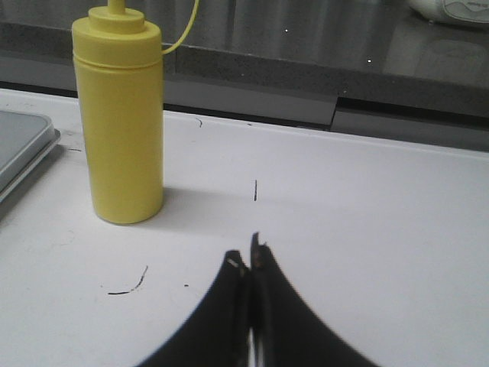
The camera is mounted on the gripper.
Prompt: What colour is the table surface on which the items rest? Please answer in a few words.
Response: White or pale grey

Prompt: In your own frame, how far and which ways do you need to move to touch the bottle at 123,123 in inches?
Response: The bottle at 123,123 is 3.6 inches to the left, 0.3 inches up and 6.9 inches forward.

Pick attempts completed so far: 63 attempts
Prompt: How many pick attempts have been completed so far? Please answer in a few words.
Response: 63 attempts

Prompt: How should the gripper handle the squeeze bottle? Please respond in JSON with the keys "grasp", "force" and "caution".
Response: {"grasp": "around the sides of the body", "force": "gentle but firm", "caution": "keep it upright and avoid squeezing out any contents"}

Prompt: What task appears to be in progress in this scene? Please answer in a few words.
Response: Possibly handling a squeeze bottle

